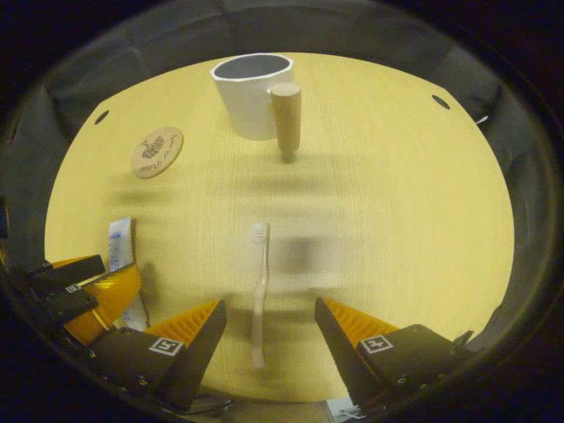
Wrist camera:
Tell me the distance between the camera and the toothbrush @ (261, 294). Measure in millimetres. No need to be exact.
Roughly 161 mm.
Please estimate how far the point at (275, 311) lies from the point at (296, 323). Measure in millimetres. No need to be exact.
Roughly 26 mm in a straight line.
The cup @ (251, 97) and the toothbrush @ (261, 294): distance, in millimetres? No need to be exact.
Just about 209 mm.
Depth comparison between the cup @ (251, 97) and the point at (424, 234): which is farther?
It's the point at (424, 234).
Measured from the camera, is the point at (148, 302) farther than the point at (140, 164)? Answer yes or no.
No
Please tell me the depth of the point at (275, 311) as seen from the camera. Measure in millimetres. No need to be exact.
Depth: 159 mm.
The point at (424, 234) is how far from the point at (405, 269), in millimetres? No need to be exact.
Estimated: 56 mm.
